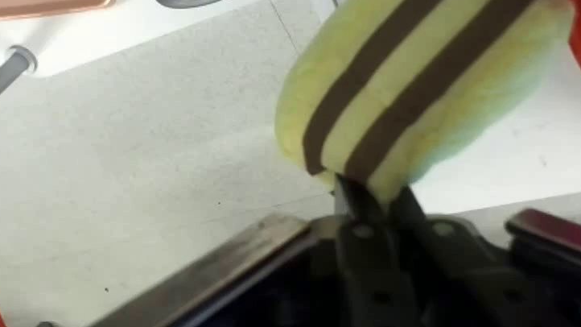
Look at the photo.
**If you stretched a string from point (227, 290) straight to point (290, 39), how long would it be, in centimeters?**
110.1 cm

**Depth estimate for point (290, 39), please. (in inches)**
46.2 in

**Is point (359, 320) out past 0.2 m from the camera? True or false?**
false

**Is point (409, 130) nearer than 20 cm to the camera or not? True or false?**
true

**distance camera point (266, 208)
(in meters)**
1.481 m

